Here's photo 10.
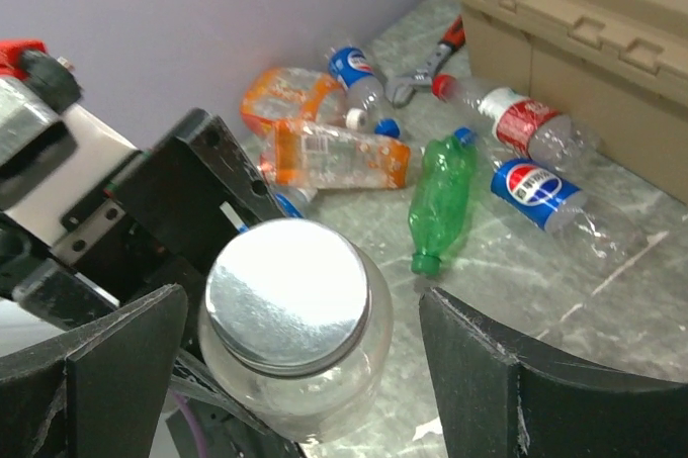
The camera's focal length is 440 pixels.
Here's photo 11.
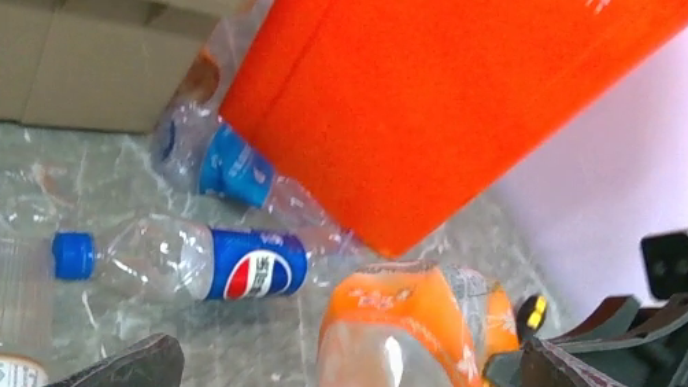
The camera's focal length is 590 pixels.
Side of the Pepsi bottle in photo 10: right.
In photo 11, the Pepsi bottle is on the left.
